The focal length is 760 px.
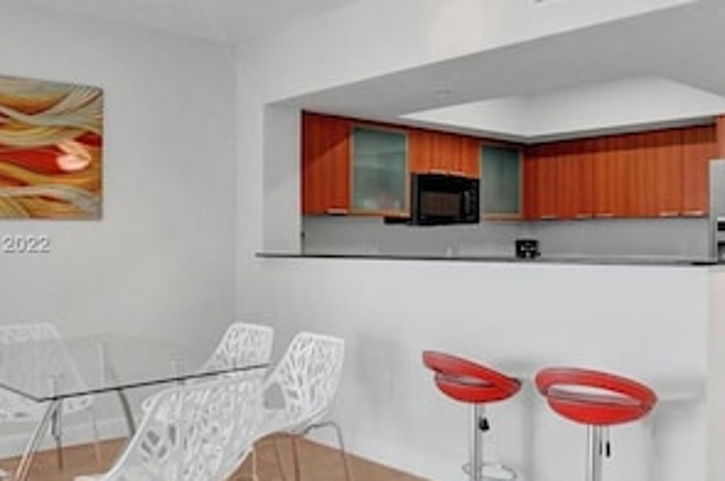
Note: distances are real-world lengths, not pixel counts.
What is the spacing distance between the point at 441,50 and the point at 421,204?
2.27 m

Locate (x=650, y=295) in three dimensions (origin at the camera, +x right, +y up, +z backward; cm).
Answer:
(114, -22, -283)

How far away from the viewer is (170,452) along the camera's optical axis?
249cm

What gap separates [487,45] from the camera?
3.55 metres

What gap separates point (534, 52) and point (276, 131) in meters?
2.20

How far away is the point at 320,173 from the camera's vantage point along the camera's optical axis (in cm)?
557

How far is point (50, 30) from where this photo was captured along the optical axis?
15.8 ft

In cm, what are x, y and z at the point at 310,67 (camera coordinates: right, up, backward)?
(-27, 105, -476)

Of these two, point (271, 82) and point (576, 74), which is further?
point (271, 82)

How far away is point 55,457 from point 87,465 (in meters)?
0.25

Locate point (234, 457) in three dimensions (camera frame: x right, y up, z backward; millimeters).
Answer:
(-395, -716, -2629)

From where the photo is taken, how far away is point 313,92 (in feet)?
15.7

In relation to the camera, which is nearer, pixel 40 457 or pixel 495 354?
pixel 495 354

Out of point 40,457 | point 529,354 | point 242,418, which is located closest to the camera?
point 242,418

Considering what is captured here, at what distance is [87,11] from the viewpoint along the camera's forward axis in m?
4.77

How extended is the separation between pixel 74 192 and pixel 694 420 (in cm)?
374

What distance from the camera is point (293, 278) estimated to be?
4.88m

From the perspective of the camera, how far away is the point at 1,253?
4.71 m

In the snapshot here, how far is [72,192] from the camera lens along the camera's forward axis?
487cm

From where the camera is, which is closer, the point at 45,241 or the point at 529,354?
the point at 529,354

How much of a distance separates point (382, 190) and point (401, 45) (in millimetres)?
1977

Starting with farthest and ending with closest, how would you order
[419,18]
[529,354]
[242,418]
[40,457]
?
1. [40,457]
2. [419,18]
3. [529,354]
4. [242,418]

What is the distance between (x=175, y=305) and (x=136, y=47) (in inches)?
64.2
